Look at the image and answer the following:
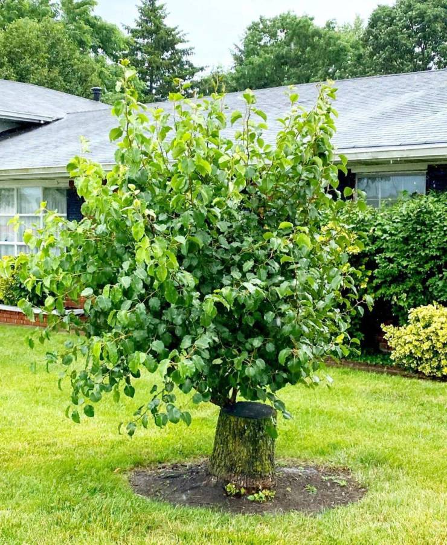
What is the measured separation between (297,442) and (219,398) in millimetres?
1270

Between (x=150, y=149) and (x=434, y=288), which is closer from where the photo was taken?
(x=150, y=149)

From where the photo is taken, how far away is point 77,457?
456 cm

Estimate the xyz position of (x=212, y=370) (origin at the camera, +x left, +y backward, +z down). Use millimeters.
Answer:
(64, -3586, 555)

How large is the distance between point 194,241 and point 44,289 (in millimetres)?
1071

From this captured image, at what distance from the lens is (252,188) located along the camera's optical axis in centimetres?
374

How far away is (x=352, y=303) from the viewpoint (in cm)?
840

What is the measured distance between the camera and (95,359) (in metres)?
3.17

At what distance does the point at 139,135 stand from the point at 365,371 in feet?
17.4

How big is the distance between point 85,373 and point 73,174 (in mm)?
1148

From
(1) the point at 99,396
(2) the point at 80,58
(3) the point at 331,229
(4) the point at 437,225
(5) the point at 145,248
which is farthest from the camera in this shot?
(2) the point at 80,58

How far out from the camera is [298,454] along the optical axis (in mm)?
4699

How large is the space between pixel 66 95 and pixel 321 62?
19.0 meters

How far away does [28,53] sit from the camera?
27516mm

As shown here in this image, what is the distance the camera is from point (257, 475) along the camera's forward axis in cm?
396

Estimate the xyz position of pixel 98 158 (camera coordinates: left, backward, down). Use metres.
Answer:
(2.31, -11.66, -2.12)

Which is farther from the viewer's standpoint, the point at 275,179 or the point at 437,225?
the point at 437,225

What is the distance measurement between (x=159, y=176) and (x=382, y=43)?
31.7 m

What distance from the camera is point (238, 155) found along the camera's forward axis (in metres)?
3.40

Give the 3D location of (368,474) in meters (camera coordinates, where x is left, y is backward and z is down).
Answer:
(-0.98, -4.28, 1.37)

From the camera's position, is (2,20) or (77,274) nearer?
(77,274)

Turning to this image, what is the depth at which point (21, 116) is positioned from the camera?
53.1 ft

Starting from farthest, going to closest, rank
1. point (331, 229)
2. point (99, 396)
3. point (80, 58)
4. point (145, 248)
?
point (80, 58) > point (331, 229) > point (99, 396) > point (145, 248)
